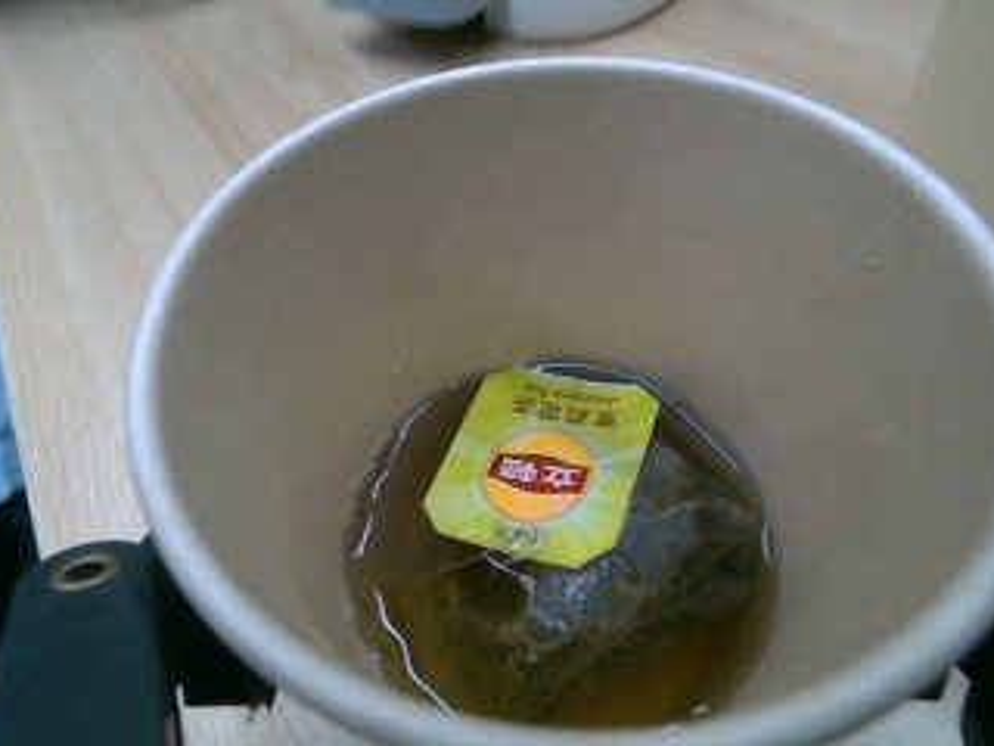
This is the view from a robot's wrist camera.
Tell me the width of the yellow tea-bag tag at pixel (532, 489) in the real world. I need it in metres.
0.022 m
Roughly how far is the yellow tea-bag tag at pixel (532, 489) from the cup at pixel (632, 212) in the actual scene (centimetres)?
3.3 cm
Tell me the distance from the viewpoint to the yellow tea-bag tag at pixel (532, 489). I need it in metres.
0.080 m
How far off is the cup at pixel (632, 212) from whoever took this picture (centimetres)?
7.3 cm
